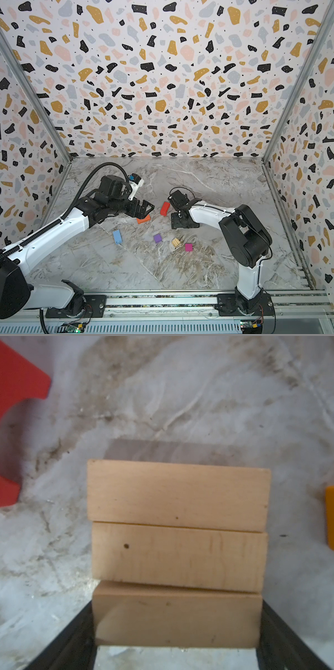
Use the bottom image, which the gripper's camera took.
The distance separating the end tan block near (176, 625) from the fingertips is 1.3 cm.
